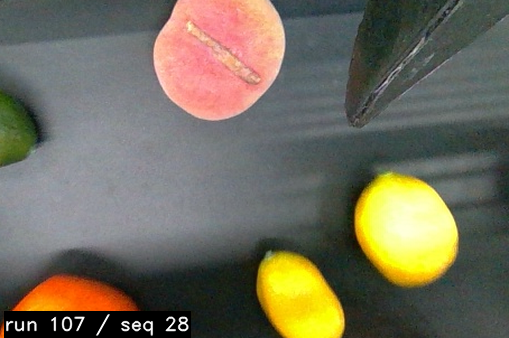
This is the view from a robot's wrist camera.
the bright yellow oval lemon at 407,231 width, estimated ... 8.0 centimetres.
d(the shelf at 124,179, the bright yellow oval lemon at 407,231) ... 18.6 centimetres.
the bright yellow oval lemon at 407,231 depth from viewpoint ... 28.4 centimetres.
